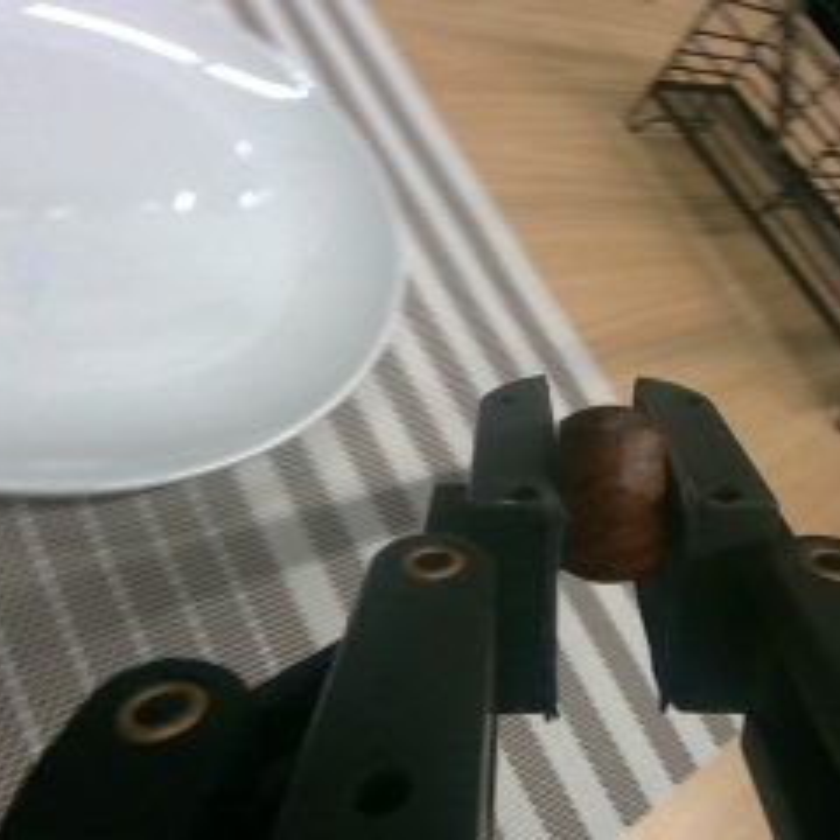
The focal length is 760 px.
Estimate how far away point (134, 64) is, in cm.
26.3
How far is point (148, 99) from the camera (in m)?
0.261
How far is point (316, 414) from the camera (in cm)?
21.2
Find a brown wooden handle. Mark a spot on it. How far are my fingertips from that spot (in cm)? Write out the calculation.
Where the fingertips would meet: at (582, 471), depth ~ 11.4 cm
Brown wooden handle: at (610, 491), depth ~ 8.6 cm
Forward = object depth - fingertip depth = 8.6 - 11.4 = -2.8 cm
Right of the fingertips ~ 0.1 cm
Down from the fingertips ~ 0.1 cm
Total distance = sqrt(forward**2 + right**2 + down**2) = sqrt((-2.8)**2 + 0.1**2 + 0.1**2) = 2.8 cm
